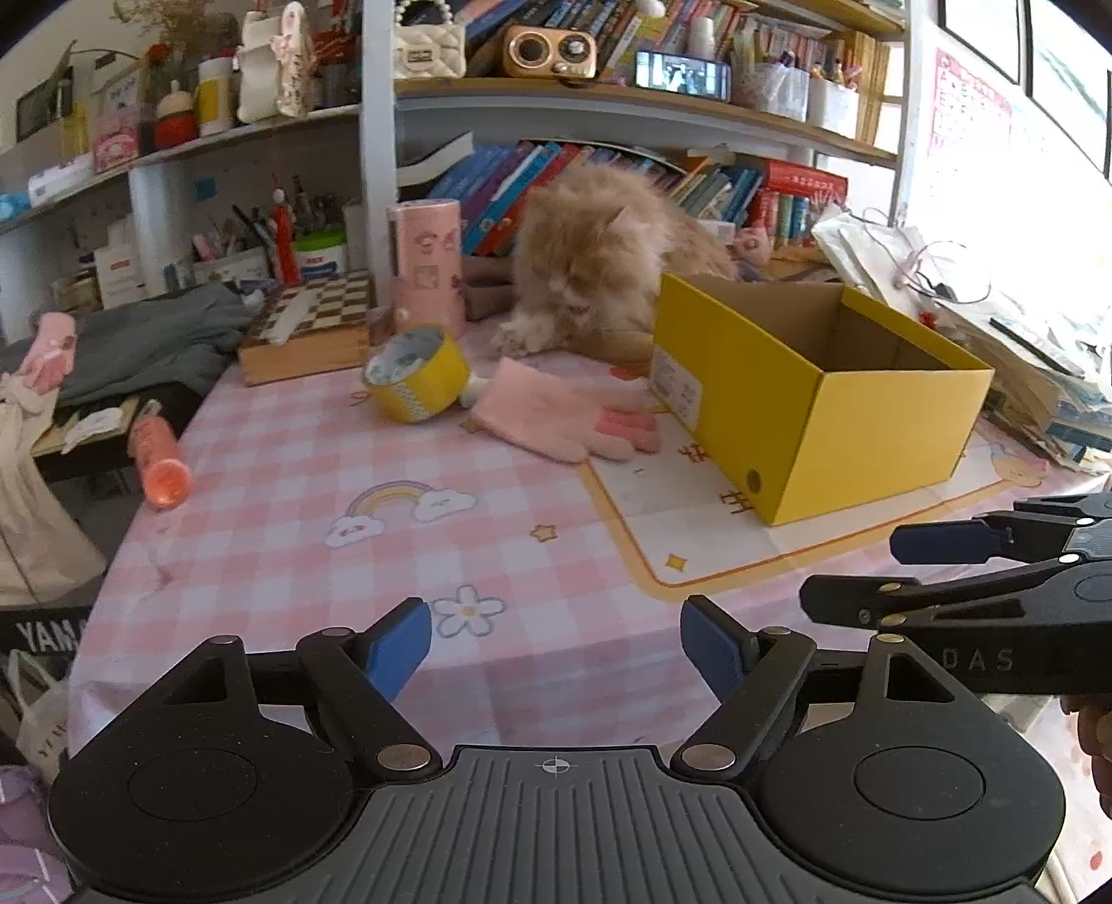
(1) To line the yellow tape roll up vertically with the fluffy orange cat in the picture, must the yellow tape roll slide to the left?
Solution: no
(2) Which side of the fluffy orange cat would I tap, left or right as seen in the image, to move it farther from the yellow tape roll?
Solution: left
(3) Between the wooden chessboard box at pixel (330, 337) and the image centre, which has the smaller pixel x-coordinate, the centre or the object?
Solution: the object
